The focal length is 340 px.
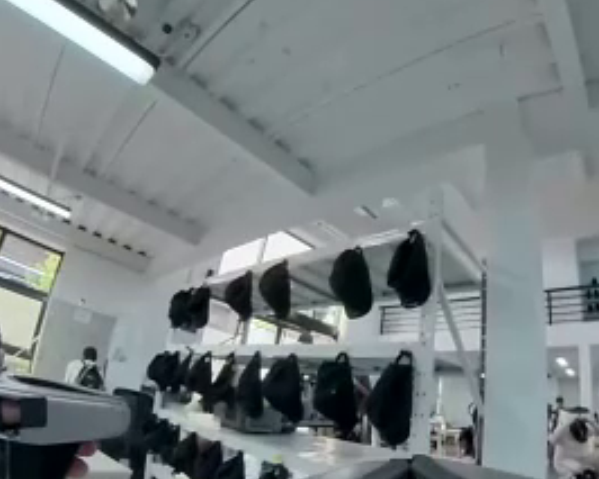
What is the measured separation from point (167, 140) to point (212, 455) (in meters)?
2.241

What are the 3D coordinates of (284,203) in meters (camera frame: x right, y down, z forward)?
(-0.126, -0.301, 2.967)

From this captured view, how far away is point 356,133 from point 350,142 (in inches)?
4.01

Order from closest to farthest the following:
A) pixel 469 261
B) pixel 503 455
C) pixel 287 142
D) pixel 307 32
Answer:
pixel 503 455 → pixel 469 261 → pixel 307 32 → pixel 287 142

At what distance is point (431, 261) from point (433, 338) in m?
0.246

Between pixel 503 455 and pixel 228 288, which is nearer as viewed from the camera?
pixel 503 455

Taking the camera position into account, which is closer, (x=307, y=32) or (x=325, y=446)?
(x=325, y=446)

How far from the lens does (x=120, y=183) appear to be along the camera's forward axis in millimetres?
3471

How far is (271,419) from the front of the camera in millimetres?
1700

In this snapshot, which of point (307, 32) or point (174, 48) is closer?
point (307, 32)

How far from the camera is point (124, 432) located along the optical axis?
2.187 m

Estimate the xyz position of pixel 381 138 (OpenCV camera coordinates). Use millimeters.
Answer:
(506, -674, 2185)

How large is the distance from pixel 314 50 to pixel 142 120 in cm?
147.0

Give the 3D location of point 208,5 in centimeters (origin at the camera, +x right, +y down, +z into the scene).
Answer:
(-51.4, -115.3, 164.3)

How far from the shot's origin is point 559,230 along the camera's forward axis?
536.2 centimetres

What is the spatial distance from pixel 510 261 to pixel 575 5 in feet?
3.962

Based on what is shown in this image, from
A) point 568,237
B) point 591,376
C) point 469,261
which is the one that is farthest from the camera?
point 568,237

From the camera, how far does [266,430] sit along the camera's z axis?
1.661 metres

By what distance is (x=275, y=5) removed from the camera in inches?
61.69

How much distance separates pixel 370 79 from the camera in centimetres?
180.8

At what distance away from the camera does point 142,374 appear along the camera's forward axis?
4.830 m

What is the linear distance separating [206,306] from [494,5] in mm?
2161

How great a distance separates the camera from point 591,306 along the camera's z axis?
4.730m
